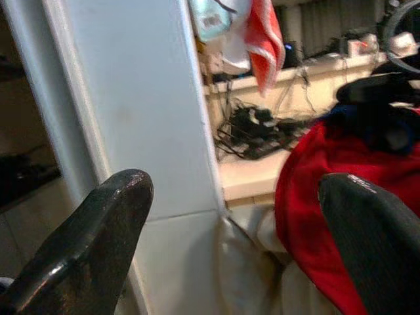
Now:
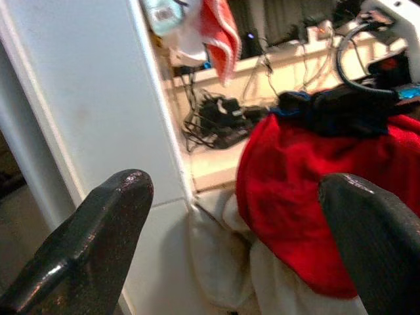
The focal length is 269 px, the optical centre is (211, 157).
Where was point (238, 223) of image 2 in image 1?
[273, 243]
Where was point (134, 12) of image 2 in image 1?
[184, 16]
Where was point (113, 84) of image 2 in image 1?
[155, 87]
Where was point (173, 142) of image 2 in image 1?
[209, 149]
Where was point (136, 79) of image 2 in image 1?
[179, 83]
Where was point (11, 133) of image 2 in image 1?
[54, 129]
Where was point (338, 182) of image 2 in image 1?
on the gripper
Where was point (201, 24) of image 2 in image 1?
[247, 32]
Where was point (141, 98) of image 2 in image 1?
[182, 103]
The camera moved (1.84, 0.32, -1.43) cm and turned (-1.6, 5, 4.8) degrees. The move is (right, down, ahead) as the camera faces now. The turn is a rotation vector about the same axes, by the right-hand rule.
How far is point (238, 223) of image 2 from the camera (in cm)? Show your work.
Same point in image 1: (273, 243)
Lens distortion: small
Without the rotation = (273, 243) rotated by (1.6, -5, -4.8) degrees = (255, 229)
Parallax in x = 255 - 238 = 17 px
Pixels from centre = 255 - 211 = 44 px
Depth = (focal length · move right - pixels from centre · move ahead) / parallax = (269 · 1.84 - 44 · (-1.43)) / 17 = (494.96 - (-62.92)) / 17 = 557.88 / 17 = 32.8 cm
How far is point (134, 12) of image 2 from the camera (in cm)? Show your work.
Same point in image 1: (184, 16)
Lens distortion: small
Without the rotation = (184, 16) rotated by (1.6, -5, -4.8) degrees = (147, 8)
Parallax in x = 147 - 134 = 13 px
Pixels from centre = 147 - 211 = -64 px
Depth = (focal length · move right - pixels from centre · move ahead) / parallax = (269 · 1.84 - (-64) · (-1.43)) / 13 = (494.96 - 91.52) / 13 = 403.44 / 13 = 31.0 cm
